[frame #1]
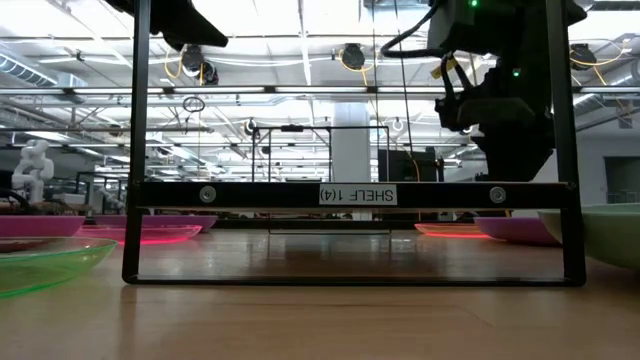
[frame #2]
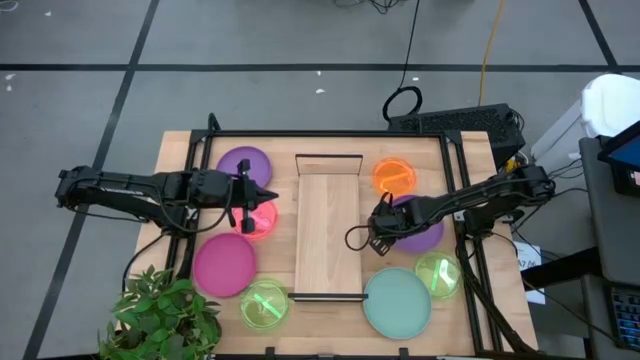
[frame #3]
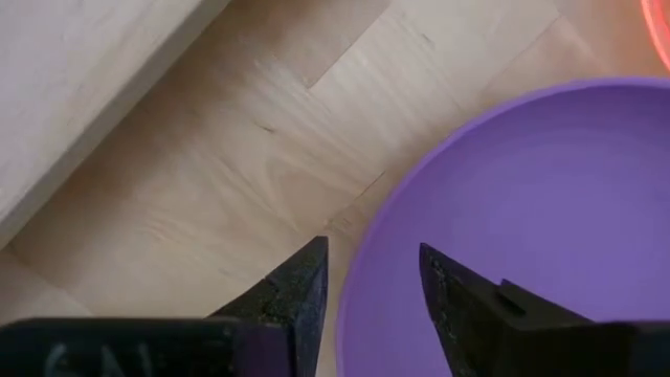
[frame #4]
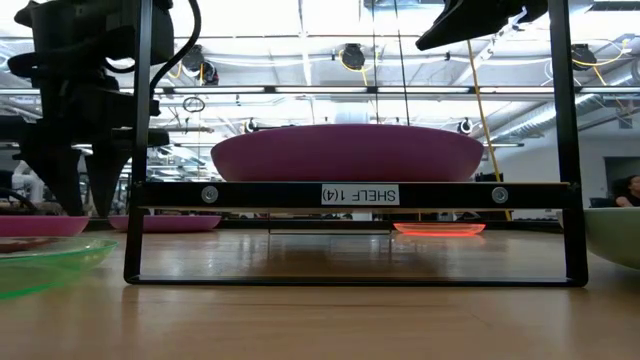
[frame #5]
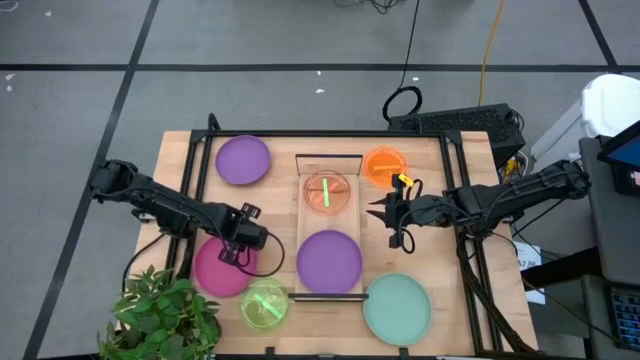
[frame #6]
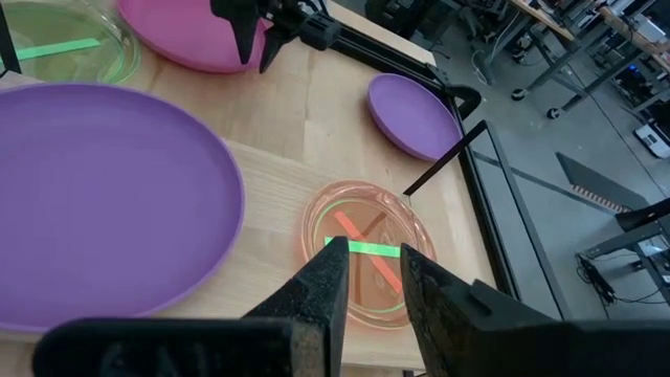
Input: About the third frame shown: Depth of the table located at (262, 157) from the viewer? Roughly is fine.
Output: 140 millimetres
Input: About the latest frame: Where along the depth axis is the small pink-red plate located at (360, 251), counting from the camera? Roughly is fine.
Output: 335 millimetres
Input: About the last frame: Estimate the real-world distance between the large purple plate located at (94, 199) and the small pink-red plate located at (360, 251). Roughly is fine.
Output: 226 millimetres
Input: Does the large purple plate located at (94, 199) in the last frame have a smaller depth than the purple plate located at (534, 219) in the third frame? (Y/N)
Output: N
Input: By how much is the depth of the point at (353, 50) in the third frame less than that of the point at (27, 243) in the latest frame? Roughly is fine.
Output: 81 millimetres
